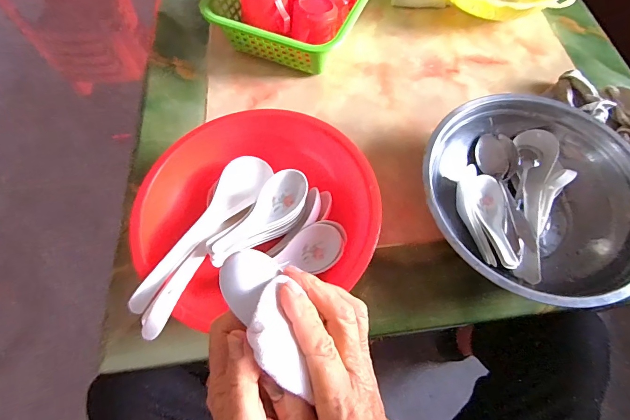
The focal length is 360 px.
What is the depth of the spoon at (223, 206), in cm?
38.6
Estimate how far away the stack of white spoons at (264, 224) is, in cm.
38.3
